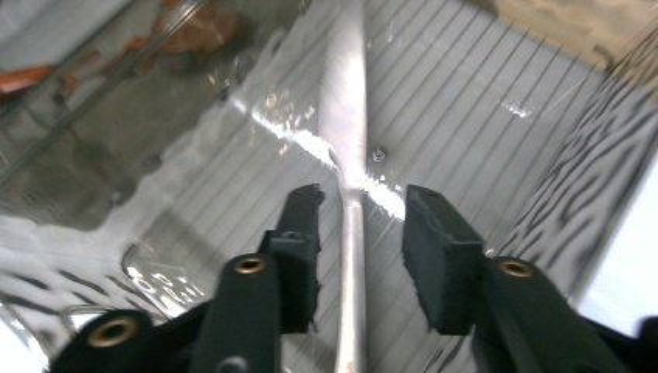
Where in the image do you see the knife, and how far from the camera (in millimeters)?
(345, 101), 180 millimeters

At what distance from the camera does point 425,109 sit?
184mm

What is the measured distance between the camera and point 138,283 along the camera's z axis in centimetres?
16.7

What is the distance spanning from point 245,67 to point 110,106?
7.3 cm

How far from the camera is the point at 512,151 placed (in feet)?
0.57

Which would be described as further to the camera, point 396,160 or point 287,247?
point 396,160

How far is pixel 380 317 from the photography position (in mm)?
153

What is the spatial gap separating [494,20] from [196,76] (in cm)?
17.3

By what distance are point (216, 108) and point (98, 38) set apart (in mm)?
70

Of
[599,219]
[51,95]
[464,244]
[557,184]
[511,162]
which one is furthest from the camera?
[511,162]

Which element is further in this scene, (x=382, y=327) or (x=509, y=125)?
(x=509, y=125)

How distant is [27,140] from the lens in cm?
12.2

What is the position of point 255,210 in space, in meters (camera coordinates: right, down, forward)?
(-0.038, 0.012, 0.174)

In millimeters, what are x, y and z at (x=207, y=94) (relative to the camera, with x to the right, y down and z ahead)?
(-65, -49, 179)

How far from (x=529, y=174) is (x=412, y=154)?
0.06m

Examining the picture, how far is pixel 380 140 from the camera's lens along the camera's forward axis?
0.591 ft

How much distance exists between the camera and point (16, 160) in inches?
4.88

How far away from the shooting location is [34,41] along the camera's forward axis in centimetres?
22.2
